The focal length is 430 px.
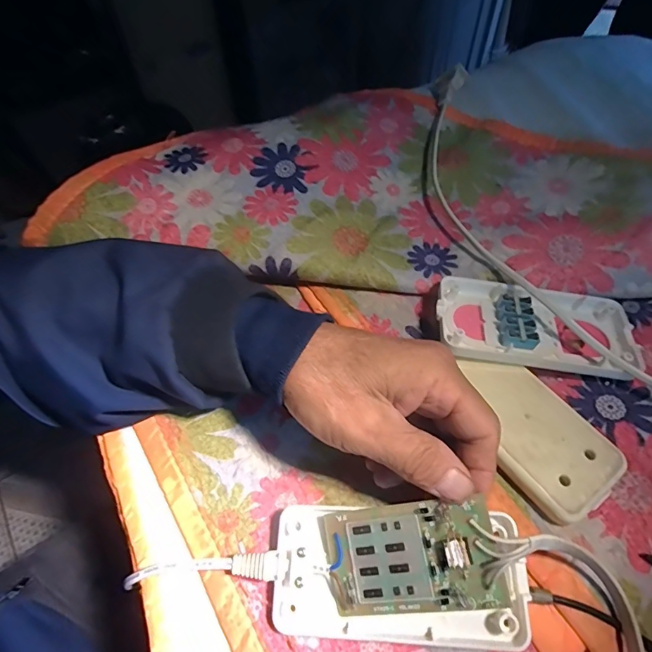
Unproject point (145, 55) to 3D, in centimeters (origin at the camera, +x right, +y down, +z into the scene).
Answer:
(-48.6, -72.6, 115.3)

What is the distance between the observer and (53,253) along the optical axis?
0.259m

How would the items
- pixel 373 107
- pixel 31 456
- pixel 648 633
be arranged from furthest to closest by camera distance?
pixel 31 456 > pixel 373 107 > pixel 648 633

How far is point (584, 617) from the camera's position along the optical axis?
0.217 metres

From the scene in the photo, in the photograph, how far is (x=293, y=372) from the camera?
208 millimetres

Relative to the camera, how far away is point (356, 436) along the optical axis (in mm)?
198

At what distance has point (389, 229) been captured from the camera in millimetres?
330

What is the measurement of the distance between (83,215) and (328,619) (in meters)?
0.300

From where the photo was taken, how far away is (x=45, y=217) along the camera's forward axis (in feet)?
1.006

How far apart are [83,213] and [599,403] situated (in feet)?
1.214

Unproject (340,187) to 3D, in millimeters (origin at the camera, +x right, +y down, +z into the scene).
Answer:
(11, -109, 338)

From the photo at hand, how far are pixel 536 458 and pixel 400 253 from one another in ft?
0.534

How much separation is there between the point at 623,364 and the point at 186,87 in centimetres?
142.0

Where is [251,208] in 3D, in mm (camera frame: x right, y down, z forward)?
(-57, -89, 323)

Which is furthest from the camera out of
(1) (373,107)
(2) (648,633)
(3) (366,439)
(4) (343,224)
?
(1) (373,107)

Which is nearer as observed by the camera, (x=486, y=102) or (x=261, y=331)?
(x=261, y=331)

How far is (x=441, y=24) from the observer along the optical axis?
4.814 ft

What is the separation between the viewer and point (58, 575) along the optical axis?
0.475 metres

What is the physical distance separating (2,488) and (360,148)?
45.57 inches

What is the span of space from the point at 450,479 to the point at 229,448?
0.138 metres

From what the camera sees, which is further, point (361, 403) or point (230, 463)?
point (230, 463)

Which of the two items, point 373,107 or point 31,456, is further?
point 31,456

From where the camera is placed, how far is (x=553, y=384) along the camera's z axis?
0.279 m
